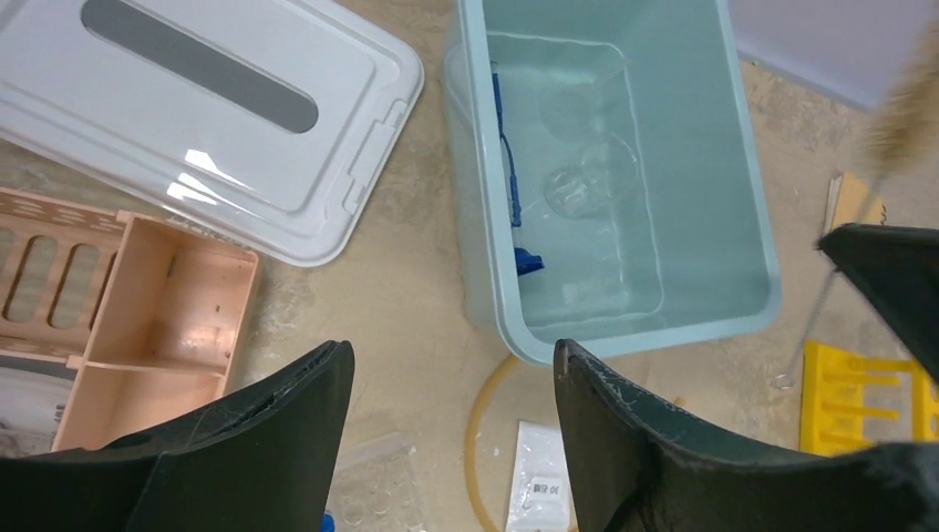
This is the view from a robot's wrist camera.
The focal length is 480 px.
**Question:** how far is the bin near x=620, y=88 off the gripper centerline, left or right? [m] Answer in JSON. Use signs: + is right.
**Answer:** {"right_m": 0.15}

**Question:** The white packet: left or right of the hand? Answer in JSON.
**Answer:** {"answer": "right"}

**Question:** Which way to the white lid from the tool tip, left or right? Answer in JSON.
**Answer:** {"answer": "left"}

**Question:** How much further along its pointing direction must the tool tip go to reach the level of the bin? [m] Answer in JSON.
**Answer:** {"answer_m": 0.35}

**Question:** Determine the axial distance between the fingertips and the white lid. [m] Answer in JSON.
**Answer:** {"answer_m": 0.25}

